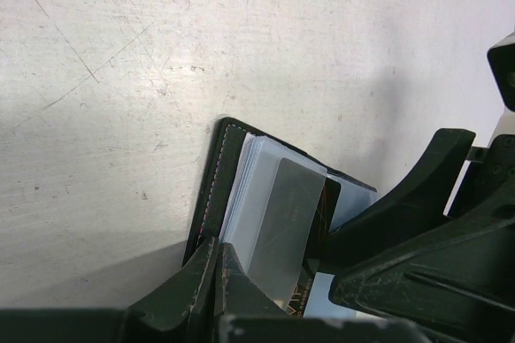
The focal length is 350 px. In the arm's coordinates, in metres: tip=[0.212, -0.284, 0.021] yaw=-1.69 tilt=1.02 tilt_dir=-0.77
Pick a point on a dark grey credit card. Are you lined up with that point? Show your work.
Dark grey credit card: pixel (273, 270)
Where the gripper would land, going straight down: (206, 245)
Error right in the picture ≈ 0.036 m
Error up in the picture ≈ -0.017 m
Picture right, in the arm's axes = (cos(yaw), sin(yaw)) = (cos(-1.69), sin(-1.69)) = (-0.119, -0.993)
Picture up, in the arm's axes = (-sin(yaw), cos(yaw)) = (0.993, -0.119)
Move = error right × picture right + error up × picture up = 0.036 × (-0.119, -0.993) + (-0.017) × (0.993, -0.119) = (-0.021, -0.034) m
Goal = tip + move = (0.212, -0.284) + (-0.021, -0.034) = (0.191, -0.318) m
Length of the move = √((-0.021)² + (-0.034)²) = 0.040 m
Lined up (within 0.02 m)? 0.040 ≥ 0.02, so no
